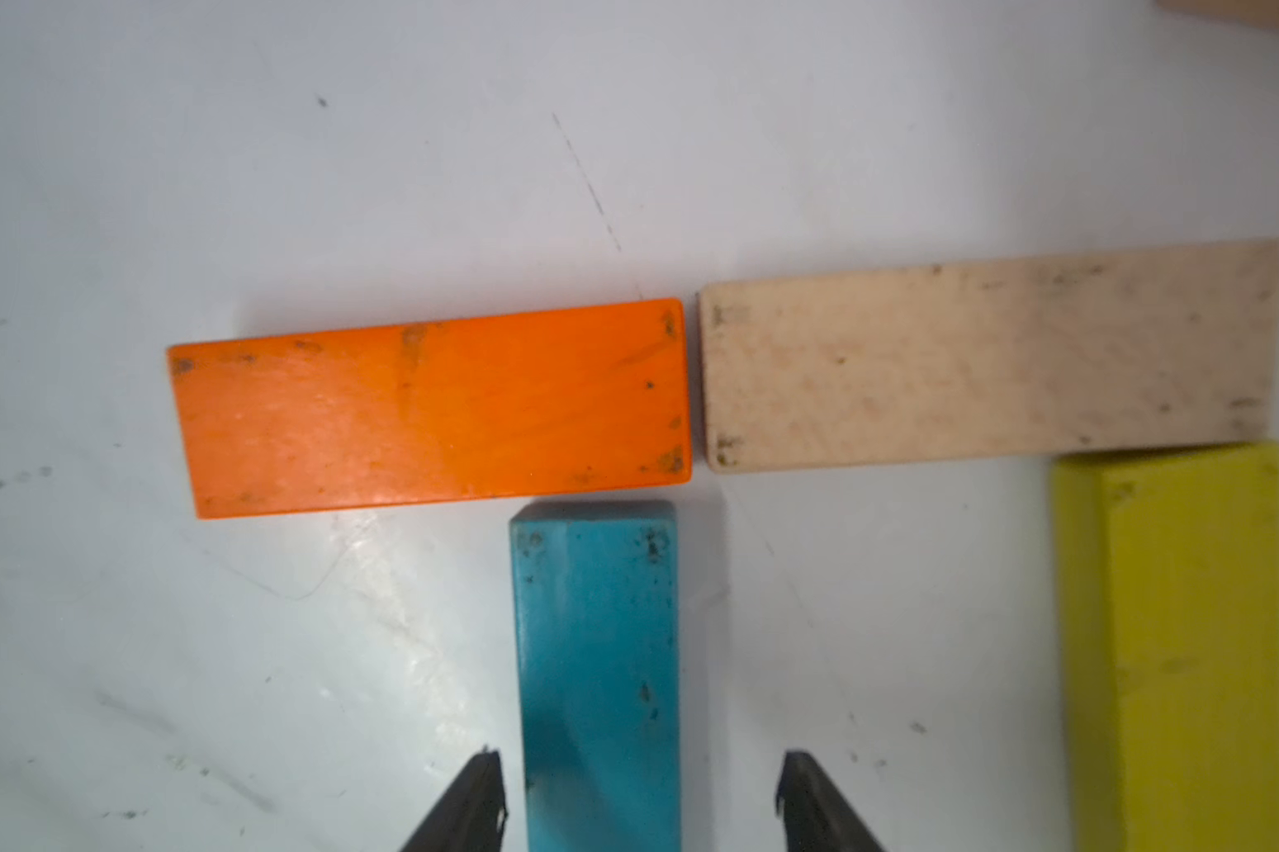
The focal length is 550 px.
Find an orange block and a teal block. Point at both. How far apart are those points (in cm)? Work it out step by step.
Orange block: pixel (433, 409), depth ~ 8.9 cm
Teal block: pixel (600, 686), depth ~ 9.5 cm
Difference in the image plane ~ 5.1 cm
Depth difference = 9.5 - 8.9 = 0.6 cm
Straight-line distance = sqrt(difference in the image plane**2 + depth difference**2) = sqrt(5.1**2 + 0.6**2) = 5.1 cm
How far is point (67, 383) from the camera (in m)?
0.105
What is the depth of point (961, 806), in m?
0.114
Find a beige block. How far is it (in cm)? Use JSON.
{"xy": [986, 353], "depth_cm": 8.4}
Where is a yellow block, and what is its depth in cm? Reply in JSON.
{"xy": [1183, 686], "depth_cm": 9.4}
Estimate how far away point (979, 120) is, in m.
0.092
